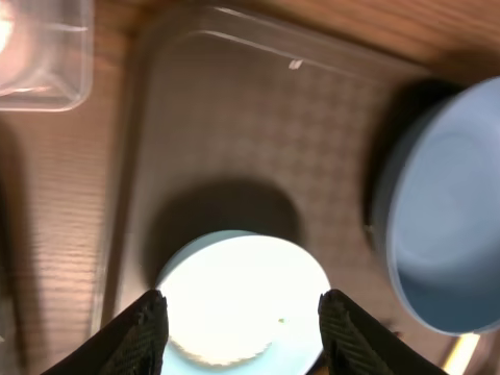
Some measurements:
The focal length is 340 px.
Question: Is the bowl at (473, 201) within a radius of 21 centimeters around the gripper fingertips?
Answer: No

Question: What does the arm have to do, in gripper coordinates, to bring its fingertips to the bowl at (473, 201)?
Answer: Right by 21.6 centimeters, down by 7.6 centimeters and forward by 20.3 centimeters

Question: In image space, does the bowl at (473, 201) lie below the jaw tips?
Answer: No

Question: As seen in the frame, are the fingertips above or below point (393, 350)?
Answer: Above

